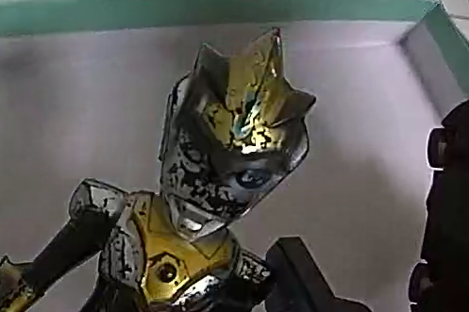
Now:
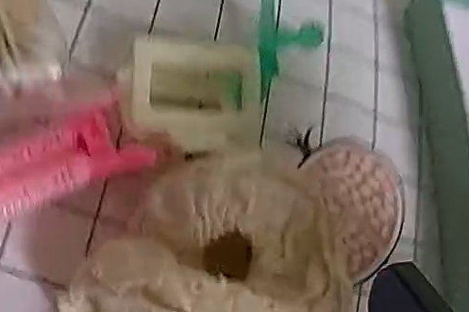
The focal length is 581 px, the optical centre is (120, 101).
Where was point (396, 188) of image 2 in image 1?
out of view
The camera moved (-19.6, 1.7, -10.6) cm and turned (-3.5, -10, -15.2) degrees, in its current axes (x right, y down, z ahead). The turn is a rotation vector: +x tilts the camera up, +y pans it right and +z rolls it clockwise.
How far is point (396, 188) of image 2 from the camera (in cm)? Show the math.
In image 1: out of view, so can't triangulate
Depth ≈ 24.9 cm
